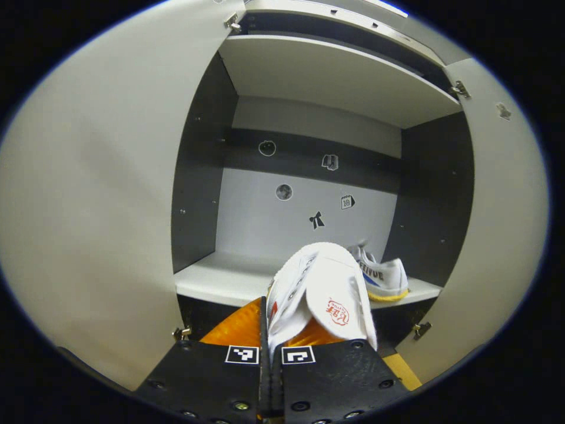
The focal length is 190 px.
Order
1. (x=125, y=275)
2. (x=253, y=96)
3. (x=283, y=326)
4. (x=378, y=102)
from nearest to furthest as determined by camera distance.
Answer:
(x=283, y=326), (x=125, y=275), (x=378, y=102), (x=253, y=96)

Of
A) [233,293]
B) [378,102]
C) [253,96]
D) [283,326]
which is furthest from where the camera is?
[253,96]

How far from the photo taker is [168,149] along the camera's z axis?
0.527 ft

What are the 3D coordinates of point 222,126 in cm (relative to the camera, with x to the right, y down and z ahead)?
(-12.5, -20.3, 34.2)

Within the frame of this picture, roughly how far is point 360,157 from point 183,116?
1.381 ft

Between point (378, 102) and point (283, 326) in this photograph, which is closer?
point (283, 326)

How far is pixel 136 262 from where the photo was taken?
13.0cm

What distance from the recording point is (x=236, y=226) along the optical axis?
466 mm

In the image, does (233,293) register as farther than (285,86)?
No

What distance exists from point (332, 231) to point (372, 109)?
37.7 centimetres

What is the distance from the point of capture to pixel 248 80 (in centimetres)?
31.7

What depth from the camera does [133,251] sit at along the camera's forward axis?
0.412 feet

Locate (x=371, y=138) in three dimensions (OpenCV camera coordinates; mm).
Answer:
(242, -225, 433)

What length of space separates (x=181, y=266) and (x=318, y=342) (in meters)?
0.262

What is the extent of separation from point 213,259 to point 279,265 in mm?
151

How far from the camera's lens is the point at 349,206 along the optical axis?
468 millimetres

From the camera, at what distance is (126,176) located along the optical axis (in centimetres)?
10.8

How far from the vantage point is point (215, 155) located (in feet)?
1.134

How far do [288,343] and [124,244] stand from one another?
5.82 inches

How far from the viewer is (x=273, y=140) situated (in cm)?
42.6

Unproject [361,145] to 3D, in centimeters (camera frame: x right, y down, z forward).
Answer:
(20.9, -19.9, 43.6)

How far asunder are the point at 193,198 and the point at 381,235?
490mm

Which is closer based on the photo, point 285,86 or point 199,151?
point 199,151
